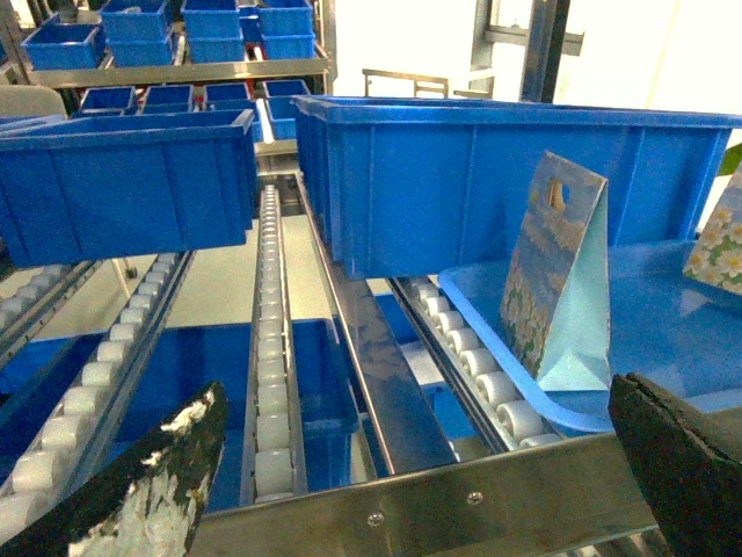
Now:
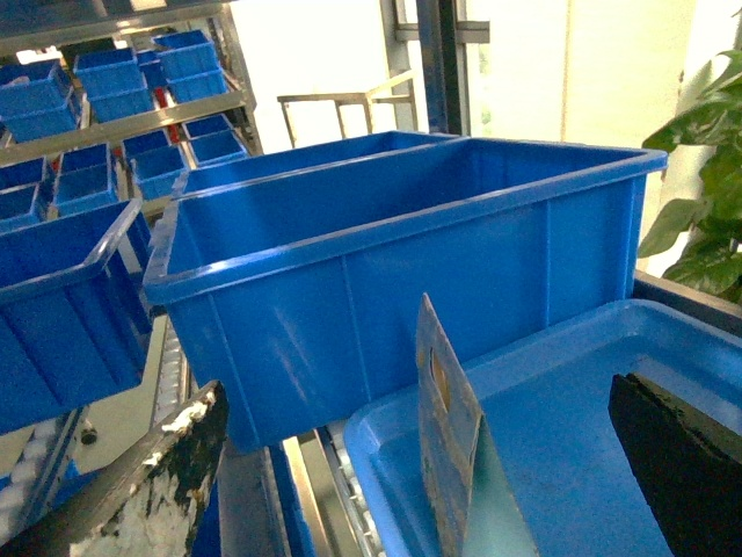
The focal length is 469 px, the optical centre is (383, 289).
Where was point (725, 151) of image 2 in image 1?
out of view
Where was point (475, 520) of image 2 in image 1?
[576, 283]
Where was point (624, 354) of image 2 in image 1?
[678, 278]
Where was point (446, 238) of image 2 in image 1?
[555, 137]
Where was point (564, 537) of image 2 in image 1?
[619, 360]
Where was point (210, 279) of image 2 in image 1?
[376, 112]
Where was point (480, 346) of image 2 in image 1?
hidden
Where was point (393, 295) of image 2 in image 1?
[502, 174]
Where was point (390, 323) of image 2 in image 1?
[493, 198]
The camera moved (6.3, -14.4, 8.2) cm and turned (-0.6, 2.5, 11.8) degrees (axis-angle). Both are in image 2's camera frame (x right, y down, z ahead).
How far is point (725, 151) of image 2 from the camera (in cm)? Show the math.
In image 1: out of view, so can't triangulate
Estimated depth ≈ 107.9 cm
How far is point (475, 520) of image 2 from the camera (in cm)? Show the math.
In image 1: (576, 283)
Lens distortion: small
Corrected for the turn = (576, 283) rotated by (0.6, -2.5, -11.8) degrees = (547, 242)
Shift in y = 242 − 520 = -278 px
Pixels from centre = 242 − 289 = -47 px
Depth = (focal length × move down − pixels from centre × move ahead) / shift = (469 × (-14.4) − (-47) × 8.2) / (-278) = (-6753.6 − (-385.4)) / (-278) = -6368.2 / (-278) = 22.9 cm
